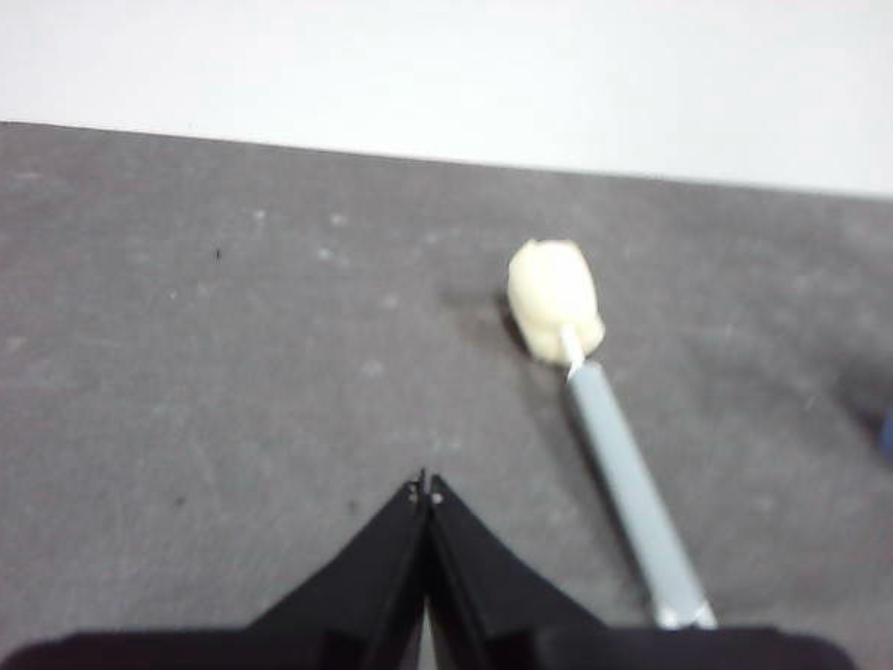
Prompt: Figure out the three-component gripper-frame offset to the grey handle located at (x=680, y=606). (Unit: metres) Just the number. Count right and up and forward as positive.
Response: +0.101, -0.114, +0.105

